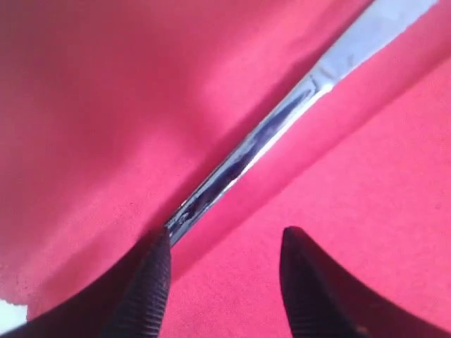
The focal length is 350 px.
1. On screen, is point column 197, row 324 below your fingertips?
Yes.
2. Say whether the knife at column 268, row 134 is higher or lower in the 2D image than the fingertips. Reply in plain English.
The knife at column 268, row 134 is higher in the 2D image.
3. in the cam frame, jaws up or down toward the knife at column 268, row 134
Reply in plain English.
In the gripper's camera frame, the direction toward the knife at column 268, row 134 is up.
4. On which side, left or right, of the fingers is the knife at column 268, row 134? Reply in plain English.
To bring the tool in line with the knife at column 268, row 134, nudge it right.
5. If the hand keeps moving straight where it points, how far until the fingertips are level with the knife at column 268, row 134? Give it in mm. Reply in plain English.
The axial distance from the jaws to the knife at column 268, row 134 is 35 mm.
